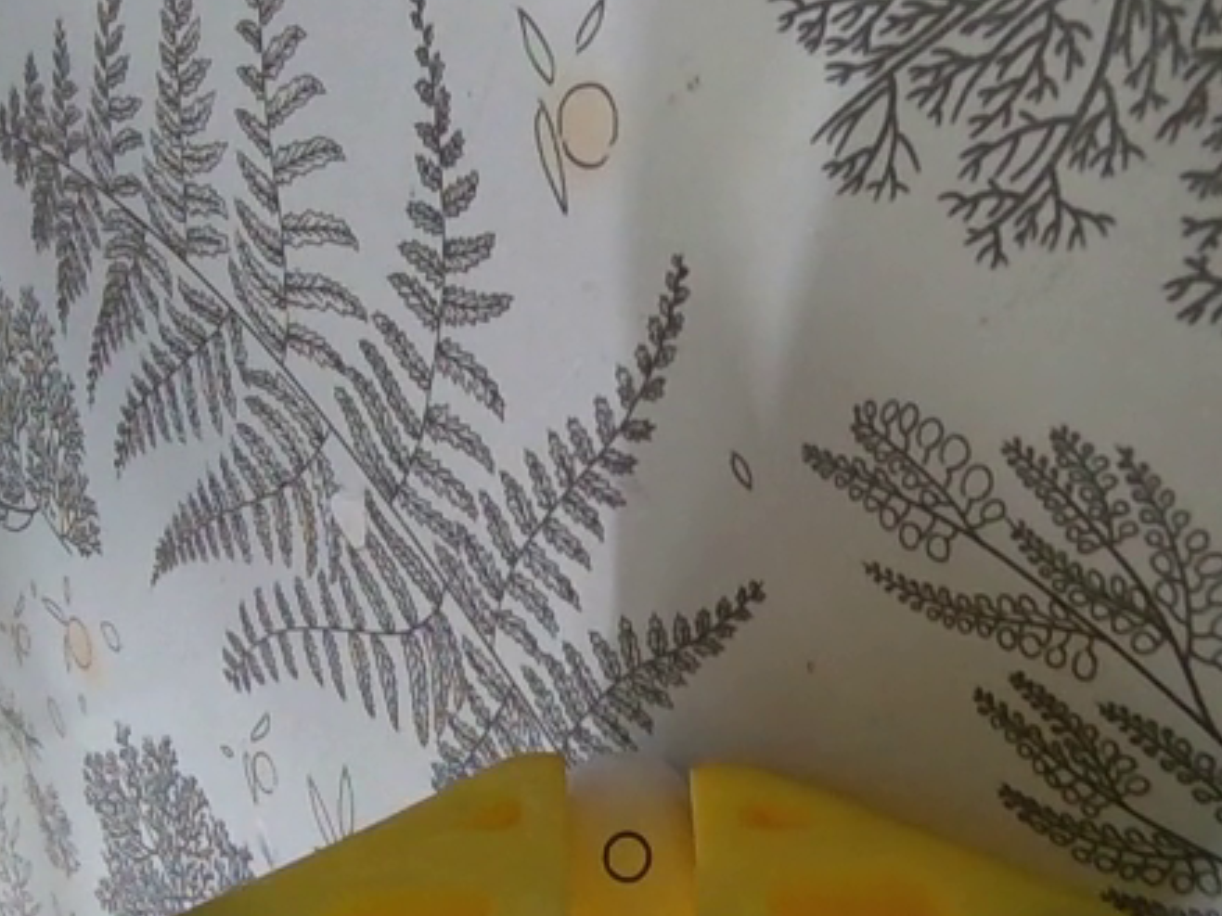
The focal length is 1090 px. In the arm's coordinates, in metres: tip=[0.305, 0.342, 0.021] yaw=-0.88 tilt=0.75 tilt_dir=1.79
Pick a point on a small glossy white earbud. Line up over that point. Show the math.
Small glossy white earbud: pixel (624, 903)
Where the gripper would land: (631, 814)
Offset right in the image ≈ 0.002 m
Offset up in the image ≈ -0.005 m
Image right, in the arm's axes = (cos(yaw), sin(yaw)) = (cos(-0.88), sin(-0.88)) = (0.637, -0.771)
Image up, in the arm's axes = (-sin(yaw), cos(yaw)) = (0.771, 0.637)
Move = offset right * image right + offset up * image up = 0.002 * (0.637, -0.771) + (-0.005) * (0.771, 0.637) = (-0.003, -0.005) m
Target = tip + move = (0.305, 0.342) + (-0.003, -0.005) = (0.302, 0.337) m
Distance to move = sqrt((-0.003)^2 + (-0.005)^2) = 0.006 m
Lined up to begin with (within 0.02 m)? 0.006 < 0.02, so yes
